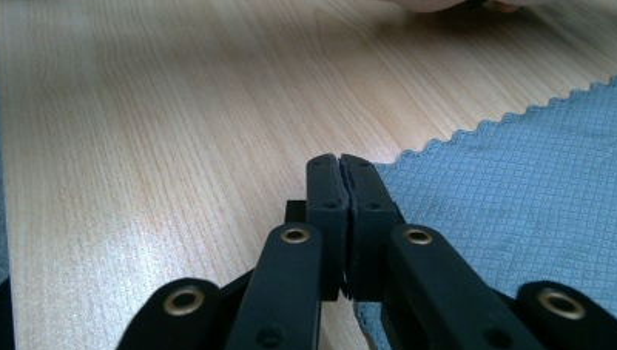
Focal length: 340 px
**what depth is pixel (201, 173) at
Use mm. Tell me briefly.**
In this image, the depth of pixel (201, 173) is roughly 116 mm.

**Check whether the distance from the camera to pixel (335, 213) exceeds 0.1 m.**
No.

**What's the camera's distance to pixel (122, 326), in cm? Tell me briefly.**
From the viewpoint of this photo, pixel (122, 326) is 9.1 cm away.

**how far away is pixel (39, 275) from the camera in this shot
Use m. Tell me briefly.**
Seen from the camera, pixel (39, 275) lies at a depth of 0.095 m.

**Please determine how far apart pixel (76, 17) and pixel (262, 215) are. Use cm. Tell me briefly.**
The Euclidean distance from pixel (76, 17) to pixel (262, 215) measures 13.0 cm.

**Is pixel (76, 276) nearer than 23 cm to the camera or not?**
Yes.

